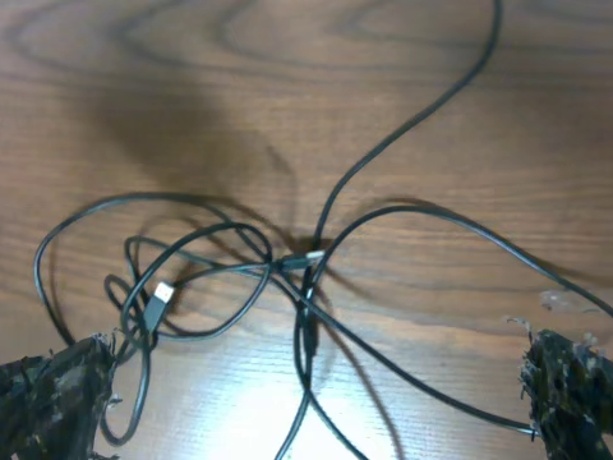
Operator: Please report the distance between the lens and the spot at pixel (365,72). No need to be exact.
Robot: Roughly 32 cm.
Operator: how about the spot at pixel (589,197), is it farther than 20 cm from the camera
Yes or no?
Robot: Yes.
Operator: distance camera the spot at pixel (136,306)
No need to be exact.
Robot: Roughly 33 cm.
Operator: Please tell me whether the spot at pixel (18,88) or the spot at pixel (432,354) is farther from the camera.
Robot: The spot at pixel (18,88).
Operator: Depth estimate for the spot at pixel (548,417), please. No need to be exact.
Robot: Roughly 8 cm.
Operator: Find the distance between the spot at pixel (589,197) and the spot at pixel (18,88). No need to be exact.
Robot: Roughly 48 cm.
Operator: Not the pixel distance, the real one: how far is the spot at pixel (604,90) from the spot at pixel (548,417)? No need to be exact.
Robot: Roughly 29 cm.
